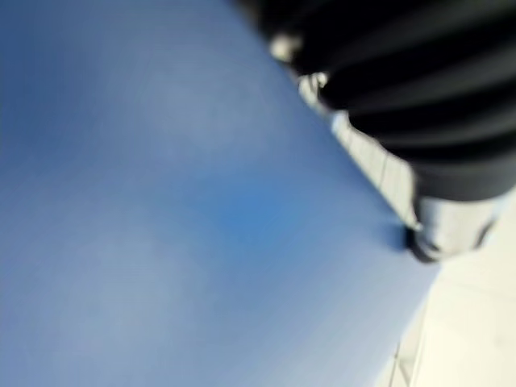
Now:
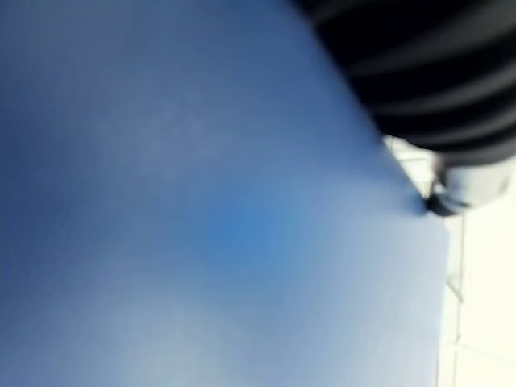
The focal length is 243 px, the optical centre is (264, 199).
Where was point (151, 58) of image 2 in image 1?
out of view
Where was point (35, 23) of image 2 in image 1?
out of view
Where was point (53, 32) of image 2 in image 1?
out of view
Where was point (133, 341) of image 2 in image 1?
out of view
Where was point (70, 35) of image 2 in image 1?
out of view
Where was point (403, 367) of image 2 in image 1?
out of view
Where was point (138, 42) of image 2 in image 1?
out of view
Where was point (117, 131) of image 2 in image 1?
out of view
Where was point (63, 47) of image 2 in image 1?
out of view
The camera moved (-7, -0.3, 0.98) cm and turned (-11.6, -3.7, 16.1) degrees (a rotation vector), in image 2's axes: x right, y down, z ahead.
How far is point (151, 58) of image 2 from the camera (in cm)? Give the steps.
Match in image 1: out of view, so can't triangulate
Depth by eye ≈ 5.8 cm
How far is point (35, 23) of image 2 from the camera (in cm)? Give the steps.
Match in image 1: out of view, so can't triangulate
Depth by eye ≈ 4.4 cm
